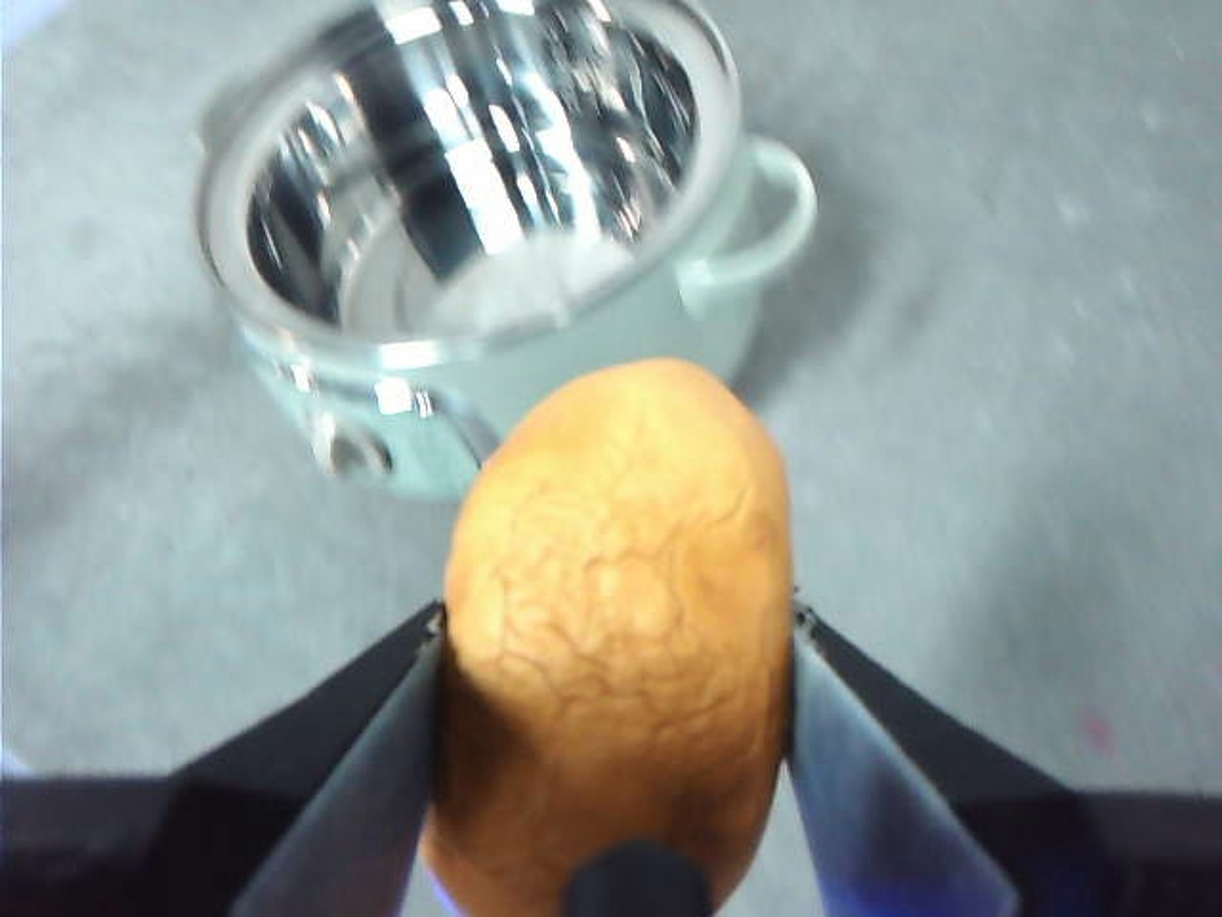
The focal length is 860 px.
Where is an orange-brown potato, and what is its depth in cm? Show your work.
Pixel: (621, 572)
Edges: (450, 627), (788, 657)
Size in the image = √((788 − 450)² + (657 − 627)²) = 339 px
True size ≈ 4.3 cm
Distance from the camera = focal length × true size ÷ size in the image = 860 × 4.3 ÷ 339 = 10.9 cm
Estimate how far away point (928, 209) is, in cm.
47.6
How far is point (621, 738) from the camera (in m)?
0.10
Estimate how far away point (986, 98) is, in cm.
50.9
